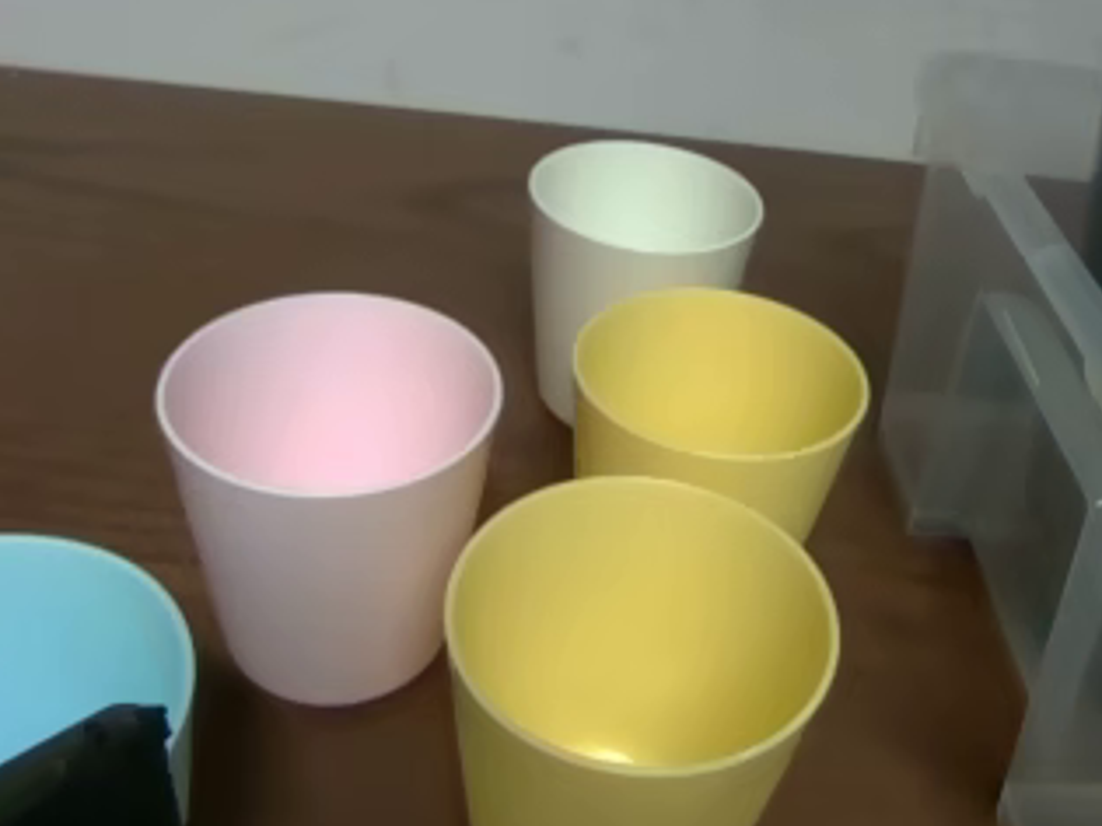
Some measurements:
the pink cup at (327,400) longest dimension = 100mm
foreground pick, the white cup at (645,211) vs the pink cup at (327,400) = The pink cup
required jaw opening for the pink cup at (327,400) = 62mm
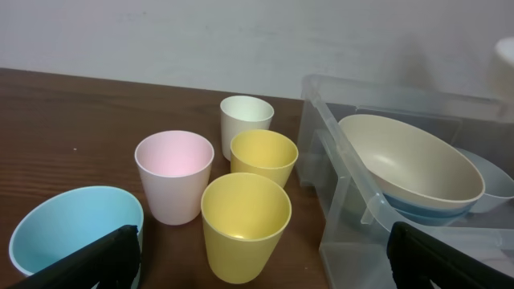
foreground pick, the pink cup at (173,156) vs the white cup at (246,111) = The pink cup
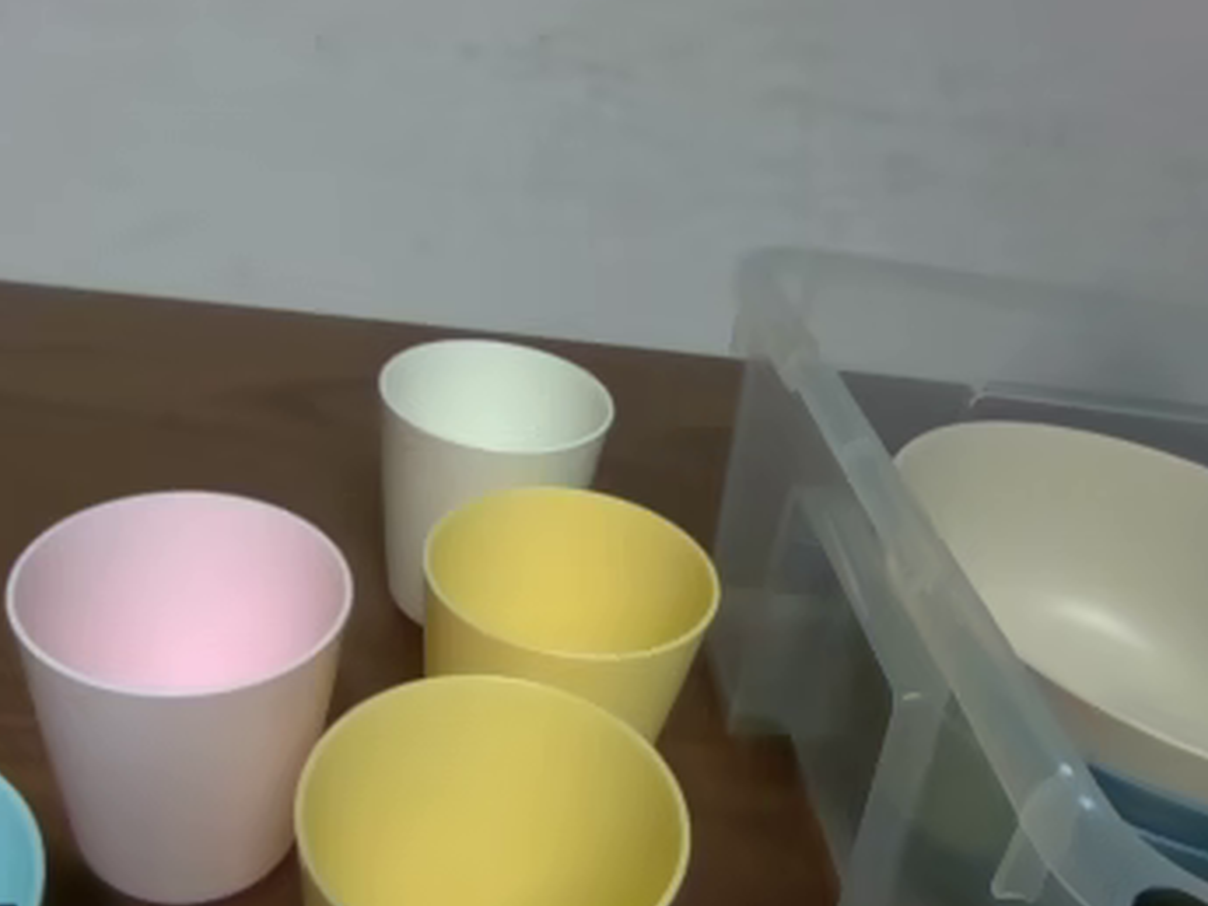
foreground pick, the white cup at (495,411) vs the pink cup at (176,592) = The pink cup
